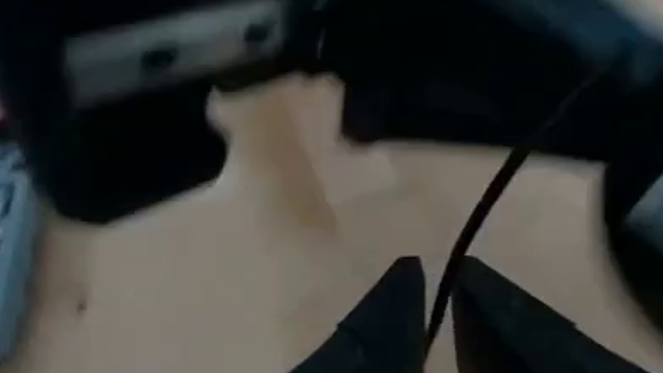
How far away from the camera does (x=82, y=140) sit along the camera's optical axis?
0.320ft

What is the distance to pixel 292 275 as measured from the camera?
0.281 meters

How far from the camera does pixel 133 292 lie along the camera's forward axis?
0.291 metres

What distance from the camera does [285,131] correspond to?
0.362m

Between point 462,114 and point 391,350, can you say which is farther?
point 462,114

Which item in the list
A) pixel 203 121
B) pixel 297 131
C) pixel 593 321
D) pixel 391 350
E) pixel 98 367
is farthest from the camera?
pixel 297 131

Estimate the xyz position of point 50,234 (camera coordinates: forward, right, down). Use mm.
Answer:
(332, -159, 27)

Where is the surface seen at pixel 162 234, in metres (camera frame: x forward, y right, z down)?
(0.317, -0.092, 0.026)

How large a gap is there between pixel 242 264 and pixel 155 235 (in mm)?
59

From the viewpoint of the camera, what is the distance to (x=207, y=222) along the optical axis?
31.8 cm

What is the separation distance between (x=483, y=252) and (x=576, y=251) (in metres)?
0.045

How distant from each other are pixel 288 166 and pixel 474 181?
0.111 meters

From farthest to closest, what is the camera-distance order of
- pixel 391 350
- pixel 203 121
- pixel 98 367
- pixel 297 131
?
pixel 297 131
pixel 98 367
pixel 203 121
pixel 391 350

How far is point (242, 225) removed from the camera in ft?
1.020

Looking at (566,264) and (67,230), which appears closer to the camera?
(566,264)

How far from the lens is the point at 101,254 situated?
12.34 inches

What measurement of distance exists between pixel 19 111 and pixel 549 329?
0.277ft

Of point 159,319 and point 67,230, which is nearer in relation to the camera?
point 159,319

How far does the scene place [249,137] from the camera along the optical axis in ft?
1.200

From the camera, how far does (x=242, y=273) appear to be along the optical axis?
0.288m

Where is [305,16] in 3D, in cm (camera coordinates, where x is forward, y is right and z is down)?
(11.6, -0.5, -3.5)

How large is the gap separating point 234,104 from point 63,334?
182mm

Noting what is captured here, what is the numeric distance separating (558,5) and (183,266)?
238mm
